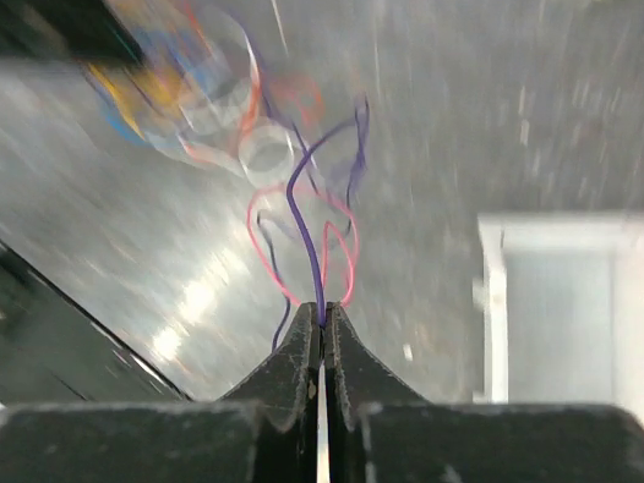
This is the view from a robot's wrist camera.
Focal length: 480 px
[request] Looking at this photo, what's the depth of the spot at pixel (234, 231) in cm? A rough figure will do.
[reply] Maybe 42 cm.
[request] Depth of the spot at pixel (344, 400) from the viewer in cm? A rough figure will do.
[reply] Close to 8 cm.
[request] What's the camera depth reading for the spot at pixel (385, 148) in cm? A rough figure will do.
[reply] The spot at pixel (385, 148) sits about 41 cm away.
[request] the camera and the spot at pixel (420, 100) more than 20 cm apart?
[reply] yes
